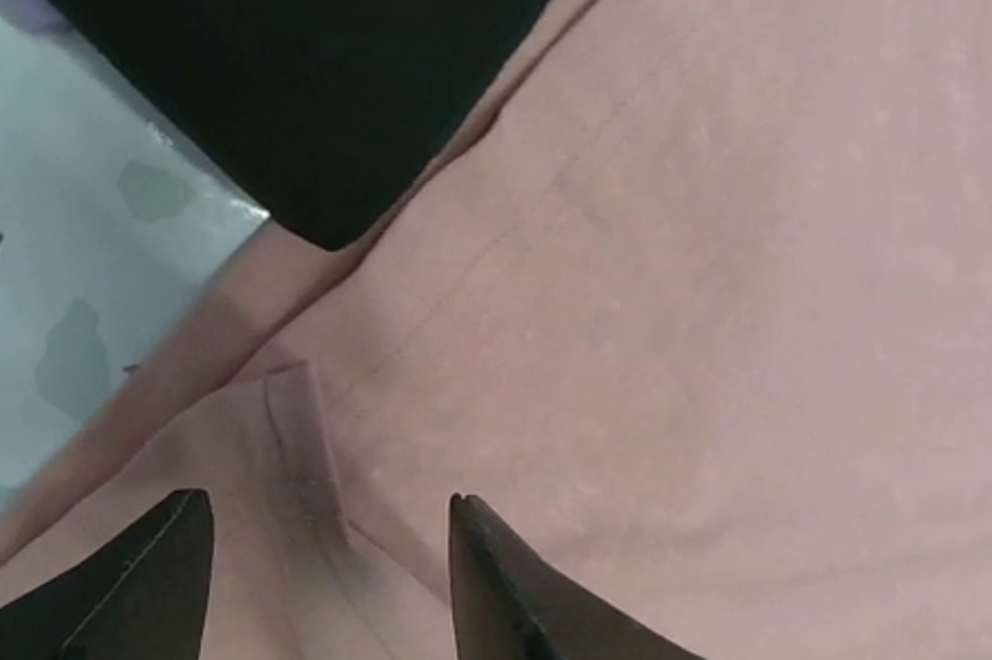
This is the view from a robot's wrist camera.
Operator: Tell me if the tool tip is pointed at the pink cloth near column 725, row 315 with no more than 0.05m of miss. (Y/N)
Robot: N.
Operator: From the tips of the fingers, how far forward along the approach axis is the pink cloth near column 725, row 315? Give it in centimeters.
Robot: 6.4
